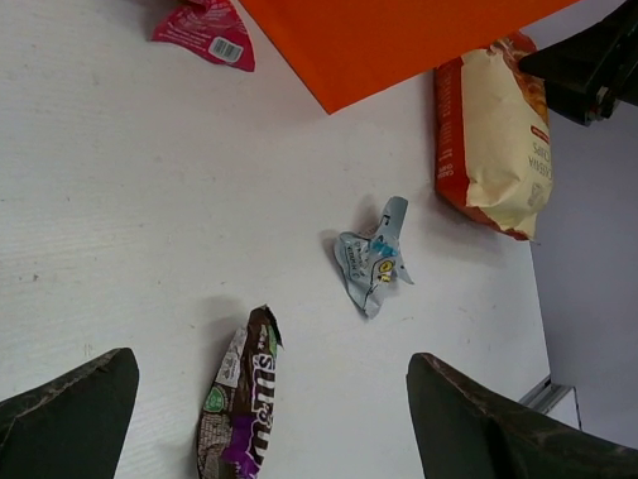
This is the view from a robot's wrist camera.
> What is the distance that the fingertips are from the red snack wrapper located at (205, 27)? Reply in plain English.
Distance from the fingertips to the red snack wrapper located at (205, 27): 25.0 cm.
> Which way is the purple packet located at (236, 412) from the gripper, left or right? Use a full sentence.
With the gripper as reference, the purple packet located at (236, 412) sits to the left.
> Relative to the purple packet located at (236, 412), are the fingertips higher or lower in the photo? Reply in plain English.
The fingertips are higher in the photo.
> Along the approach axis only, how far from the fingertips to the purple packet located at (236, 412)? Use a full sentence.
For the fingertips to be even with the purple packet located at (236, 412), the arm must advance 5.9 cm.
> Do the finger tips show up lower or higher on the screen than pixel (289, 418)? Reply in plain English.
The finger tips are higher in the 2D image.
